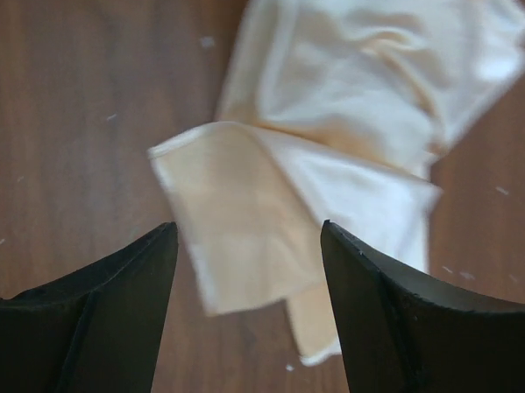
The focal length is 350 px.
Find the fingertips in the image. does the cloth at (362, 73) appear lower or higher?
higher
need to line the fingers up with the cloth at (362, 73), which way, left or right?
right
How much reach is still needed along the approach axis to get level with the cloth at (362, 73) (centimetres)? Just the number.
13.3
